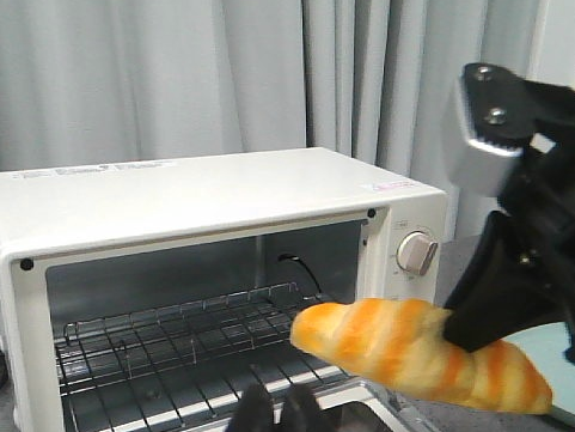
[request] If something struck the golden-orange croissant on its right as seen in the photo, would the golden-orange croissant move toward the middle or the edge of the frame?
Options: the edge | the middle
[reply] the middle
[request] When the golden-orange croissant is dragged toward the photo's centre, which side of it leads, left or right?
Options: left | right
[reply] left
